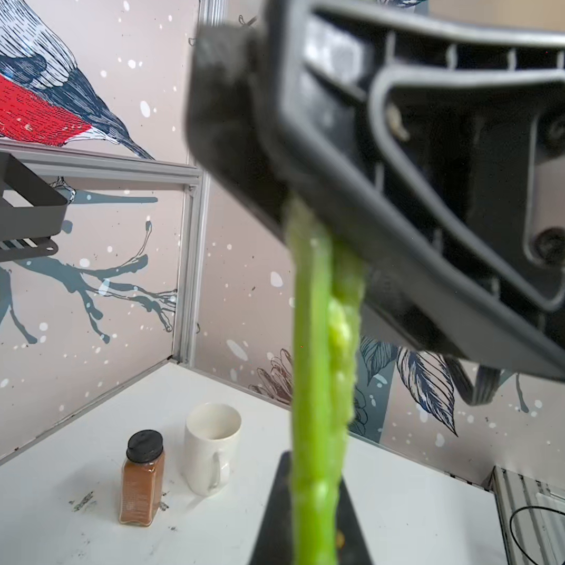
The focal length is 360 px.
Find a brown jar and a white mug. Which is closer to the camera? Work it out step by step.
Brown jar: at (144, 464), depth ≈ 44.3 cm
White mug: at (214, 420), depth ≈ 55.8 cm
Comparison: 44.3 < 55.8
Closer: brown jar
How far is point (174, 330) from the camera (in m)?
0.88
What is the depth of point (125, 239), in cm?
69.3
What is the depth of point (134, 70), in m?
0.63
